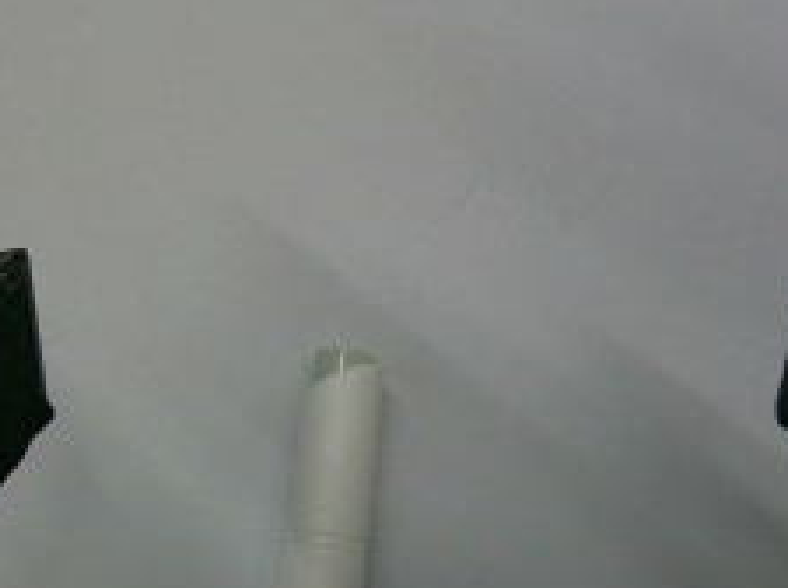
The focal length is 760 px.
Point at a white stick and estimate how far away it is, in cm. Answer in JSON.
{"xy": [327, 540], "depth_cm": 11.0}
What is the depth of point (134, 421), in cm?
13.0
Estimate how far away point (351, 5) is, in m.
0.168
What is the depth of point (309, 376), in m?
0.129
